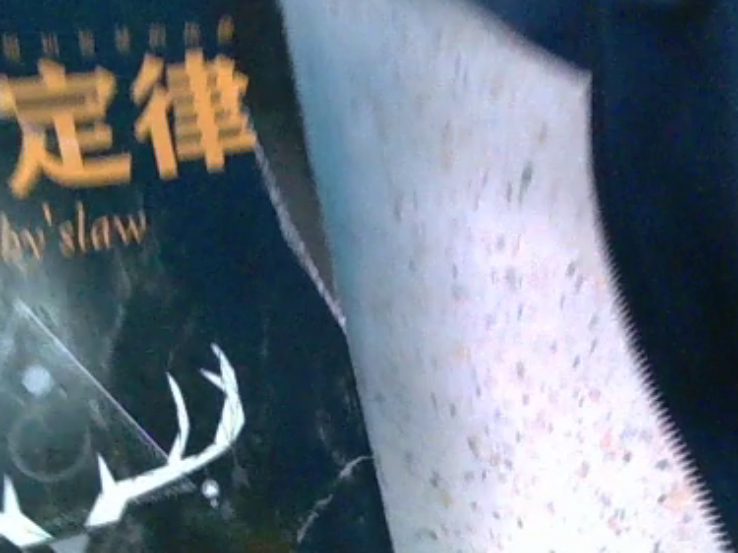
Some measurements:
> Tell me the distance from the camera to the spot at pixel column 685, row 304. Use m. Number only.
0.159
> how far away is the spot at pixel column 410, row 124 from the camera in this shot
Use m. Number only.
0.238
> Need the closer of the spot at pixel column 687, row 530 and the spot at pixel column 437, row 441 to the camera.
spot at pixel column 687, row 530
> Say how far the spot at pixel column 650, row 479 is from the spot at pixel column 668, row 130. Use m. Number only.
0.084
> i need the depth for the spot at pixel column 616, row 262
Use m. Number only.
0.170
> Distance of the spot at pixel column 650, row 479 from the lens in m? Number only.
0.188
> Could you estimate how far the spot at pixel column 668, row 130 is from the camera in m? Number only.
0.166
